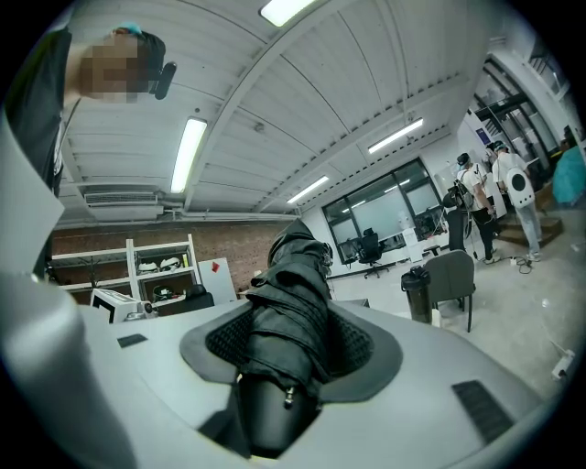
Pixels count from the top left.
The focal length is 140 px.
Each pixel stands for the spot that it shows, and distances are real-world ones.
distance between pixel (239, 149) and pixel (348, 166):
2.754m
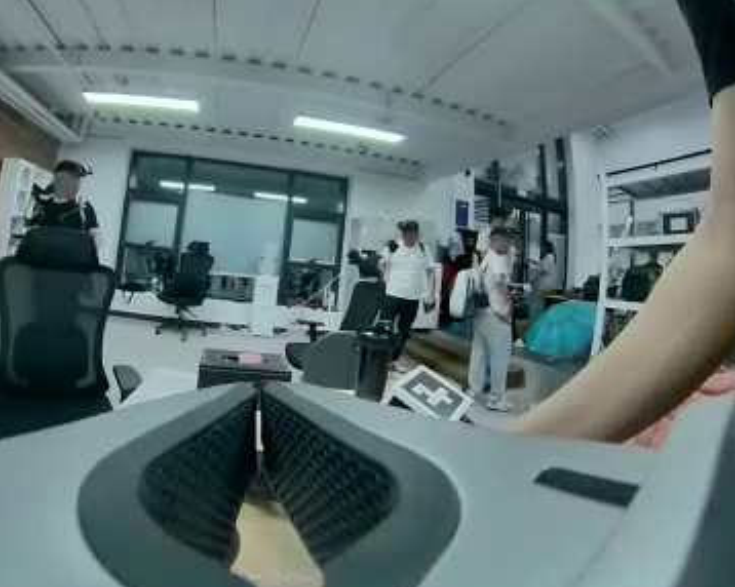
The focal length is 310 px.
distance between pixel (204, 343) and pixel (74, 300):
2.677m
